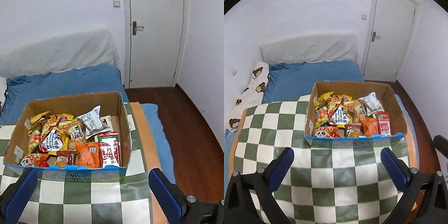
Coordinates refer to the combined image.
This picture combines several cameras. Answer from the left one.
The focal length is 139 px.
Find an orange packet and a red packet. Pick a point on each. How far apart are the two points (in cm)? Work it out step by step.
Orange packet: at (87, 153), depth ~ 36.6 cm
Red packet: at (109, 149), depth ~ 37.2 cm
Offset in the image plane ~ 5.9 cm
Depth offset = 37.2 - 36.6 = 0.6 cm
Total distance = sqrt(offset in the image plane**2 + depth offset**2) = sqrt(5.9**2 + 0.6**2) = 5.9 cm
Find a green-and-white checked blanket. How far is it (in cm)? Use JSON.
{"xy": [85, 202], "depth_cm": 32.4}
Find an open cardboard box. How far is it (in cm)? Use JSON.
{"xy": [19, 132], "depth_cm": 40.2}
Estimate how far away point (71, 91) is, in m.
1.221
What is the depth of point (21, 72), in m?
1.502
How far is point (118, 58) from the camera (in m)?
1.538
